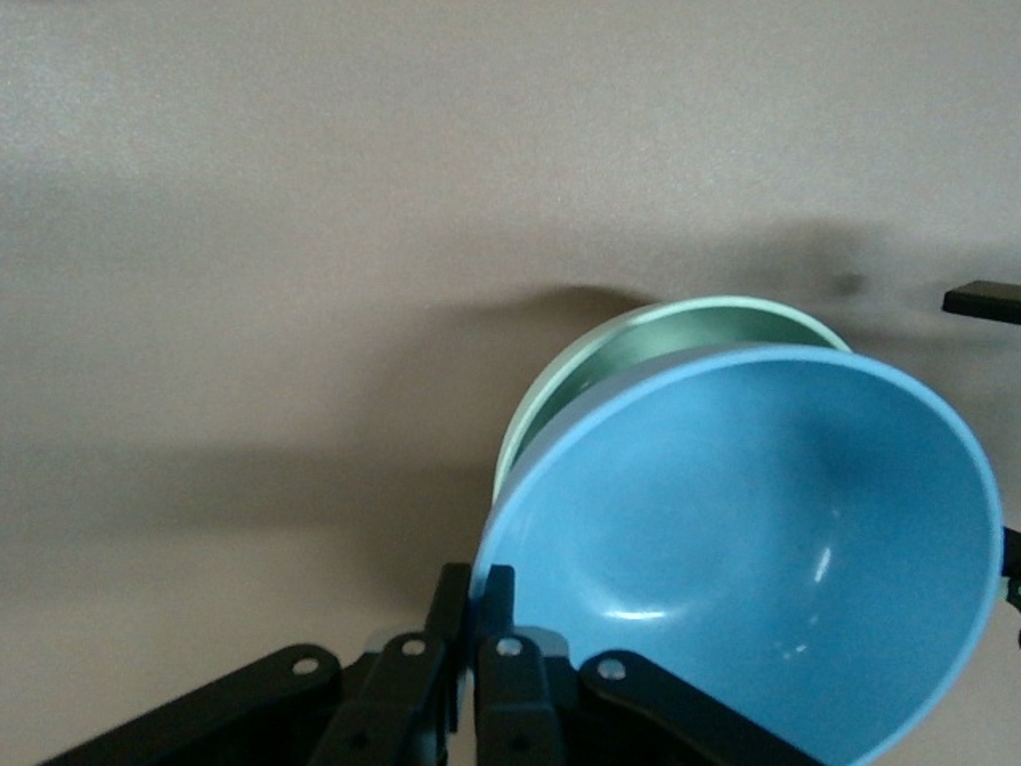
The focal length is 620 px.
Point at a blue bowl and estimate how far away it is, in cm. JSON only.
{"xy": [768, 519], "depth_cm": 18.9}
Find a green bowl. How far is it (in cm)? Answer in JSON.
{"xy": [646, 334], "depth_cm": 18.9}
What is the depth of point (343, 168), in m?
0.197
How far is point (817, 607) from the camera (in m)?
0.183
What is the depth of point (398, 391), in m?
0.221
